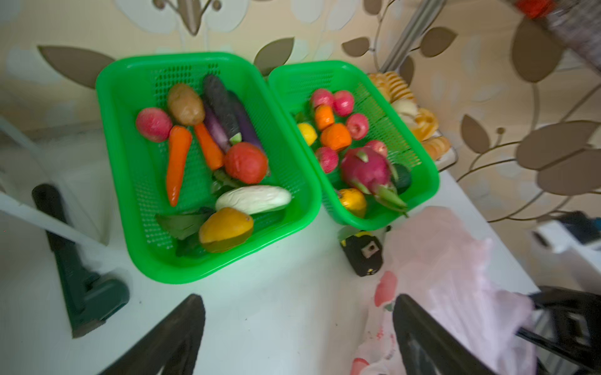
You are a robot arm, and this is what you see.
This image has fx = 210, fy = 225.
Which would you need a smaller bag to carry, the basket at 116,136 or the potato at 185,103? the potato
To put the basket at 116,136 at the image centre by turning the camera, should the camera turn left or right? left
In a smallest-to-largest lineup, would putting the basket at 116,136 before the potato at 185,103 be a mistake? yes
